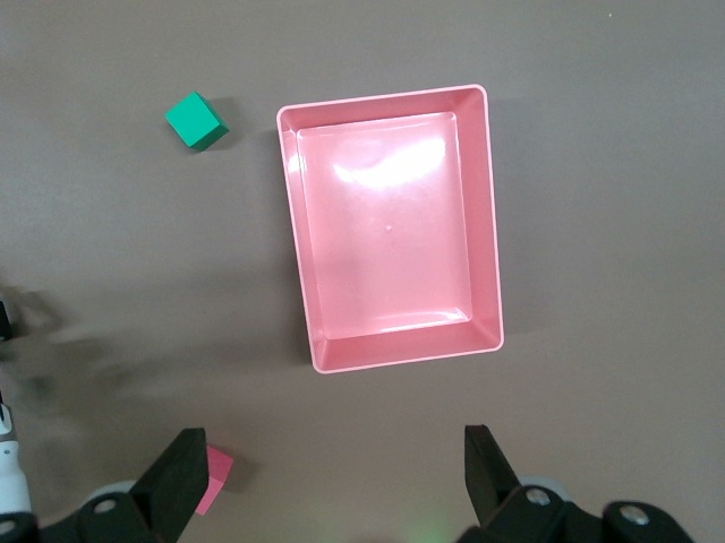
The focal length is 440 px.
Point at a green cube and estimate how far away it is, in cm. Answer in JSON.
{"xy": [193, 118], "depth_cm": 53.3}
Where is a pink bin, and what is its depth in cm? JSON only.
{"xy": [389, 174], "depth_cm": 60.3}
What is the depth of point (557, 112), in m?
0.599
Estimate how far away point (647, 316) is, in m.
0.656
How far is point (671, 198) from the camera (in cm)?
62.6
